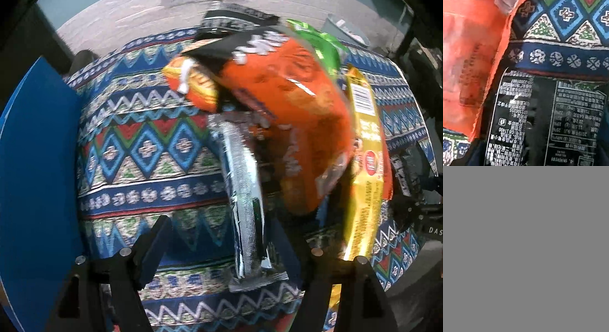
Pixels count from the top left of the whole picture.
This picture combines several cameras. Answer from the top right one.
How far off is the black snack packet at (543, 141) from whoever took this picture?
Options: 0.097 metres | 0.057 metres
0.097 metres
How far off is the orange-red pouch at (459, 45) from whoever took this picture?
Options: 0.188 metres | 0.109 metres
0.109 metres
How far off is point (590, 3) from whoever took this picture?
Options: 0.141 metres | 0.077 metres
0.141 metres
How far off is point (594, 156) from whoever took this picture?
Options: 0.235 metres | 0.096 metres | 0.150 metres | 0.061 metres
0.096 metres
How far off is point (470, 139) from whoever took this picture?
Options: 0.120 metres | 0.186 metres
0.120 metres
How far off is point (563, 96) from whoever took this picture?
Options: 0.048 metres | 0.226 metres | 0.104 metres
0.104 metres
